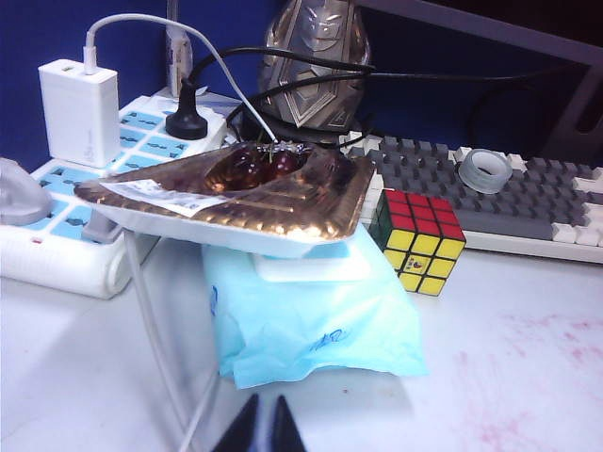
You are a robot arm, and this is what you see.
To line up with the power strip near x=57, y=226, the gripper must shift left.
The blue packet near x=312, y=320 sits 13.7 cm from the gripper's fingertips.
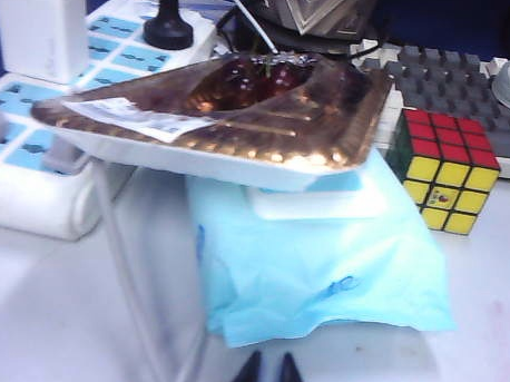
To line up with the copper-coloured tray near x=224, y=114, the gripper must shift left.
The blue packet near x=323, y=271 sits 13.5 cm from the gripper's fingertips.
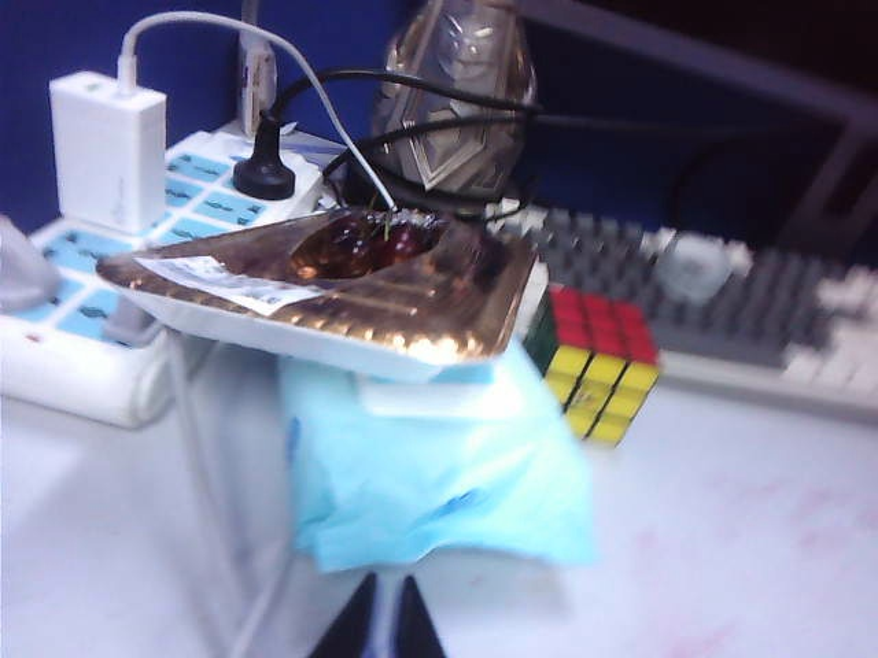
To line up with the golden paper plate near x=329, y=295, the gripper must shift left.
The light blue tissue pack near x=439, y=481 sits 13.6 cm from the gripper's fingertips.
